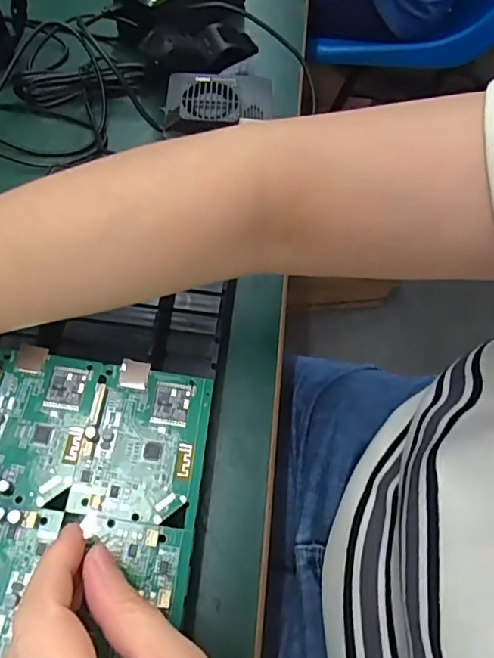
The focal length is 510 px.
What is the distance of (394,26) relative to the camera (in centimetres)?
95.3

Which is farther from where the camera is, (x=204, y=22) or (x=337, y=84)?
(x=337, y=84)

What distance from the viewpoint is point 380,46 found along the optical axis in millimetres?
919

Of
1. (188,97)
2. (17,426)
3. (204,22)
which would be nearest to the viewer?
(17,426)

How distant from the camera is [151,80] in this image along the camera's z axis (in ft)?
1.31

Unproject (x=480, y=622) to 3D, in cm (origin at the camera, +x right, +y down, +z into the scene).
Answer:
(10.0, 12.5, 24.1)

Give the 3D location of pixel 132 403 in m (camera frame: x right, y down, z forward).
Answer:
(-0.058, 0.037, 0.260)

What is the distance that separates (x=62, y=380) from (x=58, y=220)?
91mm

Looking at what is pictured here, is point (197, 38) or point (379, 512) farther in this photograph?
point (197, 38)

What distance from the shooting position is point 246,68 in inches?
17.27

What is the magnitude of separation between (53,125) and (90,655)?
362 millimetres

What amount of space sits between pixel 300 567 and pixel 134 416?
199 millimetres

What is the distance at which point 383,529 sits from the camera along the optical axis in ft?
1.17

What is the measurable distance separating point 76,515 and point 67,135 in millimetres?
288

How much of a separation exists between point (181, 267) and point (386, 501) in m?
0.23

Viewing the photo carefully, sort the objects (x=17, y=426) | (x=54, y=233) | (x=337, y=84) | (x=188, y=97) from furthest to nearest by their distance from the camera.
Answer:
(x=337, y=84) → (x=188, y=97) → (x=17, y=426) → (x=54, y=233)

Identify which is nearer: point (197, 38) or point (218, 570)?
point (218, 570)

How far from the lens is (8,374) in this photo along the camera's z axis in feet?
0.85

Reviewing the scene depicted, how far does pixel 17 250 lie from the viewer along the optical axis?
0.21 metres

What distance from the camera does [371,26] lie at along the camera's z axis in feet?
3.15

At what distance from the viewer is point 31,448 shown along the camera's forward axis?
245 mm

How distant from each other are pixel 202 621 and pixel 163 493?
0.07 meters

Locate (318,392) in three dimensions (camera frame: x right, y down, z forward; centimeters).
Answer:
(6.2, 5.5, 46.8)
